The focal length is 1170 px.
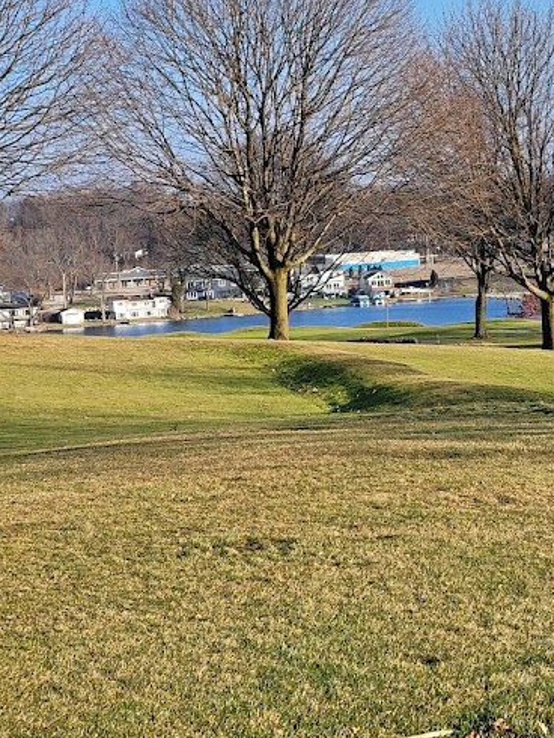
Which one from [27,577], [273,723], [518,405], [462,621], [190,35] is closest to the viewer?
[273,723]

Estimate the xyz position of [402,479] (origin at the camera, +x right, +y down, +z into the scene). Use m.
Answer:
(1.06, 0.92, 9.95)

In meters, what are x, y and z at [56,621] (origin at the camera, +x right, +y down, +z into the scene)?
(-1.18, 1.34, 6.59)

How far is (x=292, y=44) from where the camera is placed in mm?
33549

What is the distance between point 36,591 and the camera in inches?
283

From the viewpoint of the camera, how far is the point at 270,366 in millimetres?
27736

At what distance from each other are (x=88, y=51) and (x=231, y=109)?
4683 millimetres

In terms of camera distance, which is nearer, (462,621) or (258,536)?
(462,621)

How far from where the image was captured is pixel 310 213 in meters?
35.2

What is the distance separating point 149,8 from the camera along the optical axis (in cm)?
3307

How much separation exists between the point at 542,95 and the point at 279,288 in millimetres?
9877

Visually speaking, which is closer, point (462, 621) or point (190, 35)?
point (462, 621)

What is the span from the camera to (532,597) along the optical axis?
6668mm

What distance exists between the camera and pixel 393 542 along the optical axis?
313 inches

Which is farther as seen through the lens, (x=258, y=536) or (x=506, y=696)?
(x=258, y=536)

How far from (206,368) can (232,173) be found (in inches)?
338

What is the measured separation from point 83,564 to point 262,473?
3.02 metres

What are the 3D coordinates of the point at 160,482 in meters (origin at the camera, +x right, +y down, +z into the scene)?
(-1.00, 0.97, 10.41)

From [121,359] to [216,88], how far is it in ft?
31.5

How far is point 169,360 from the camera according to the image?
2798 cm

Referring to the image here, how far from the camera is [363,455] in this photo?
37.1 ft

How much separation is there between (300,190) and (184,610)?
28363mm

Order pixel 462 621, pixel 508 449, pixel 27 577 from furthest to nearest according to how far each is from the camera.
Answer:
pixel 508 449 → pixel 27 577 → pixel 462 621
